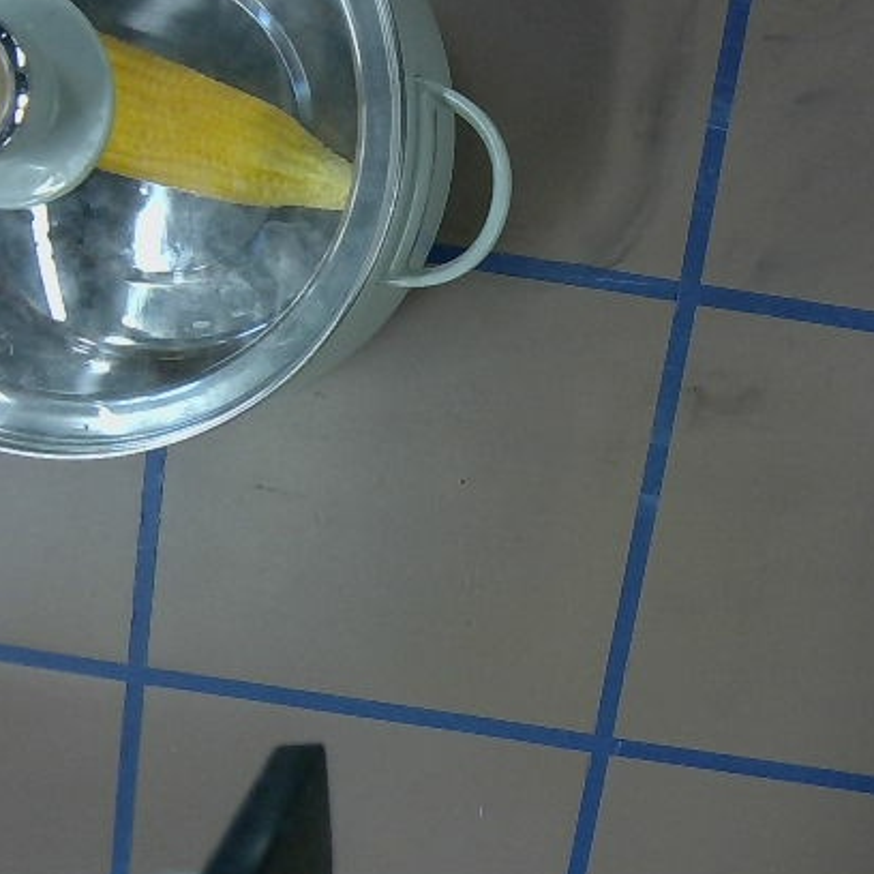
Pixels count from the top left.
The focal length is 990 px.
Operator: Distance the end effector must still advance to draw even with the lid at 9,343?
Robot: roughly 22.7 centimeters
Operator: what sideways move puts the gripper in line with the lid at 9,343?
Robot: 22.0 centimeters left
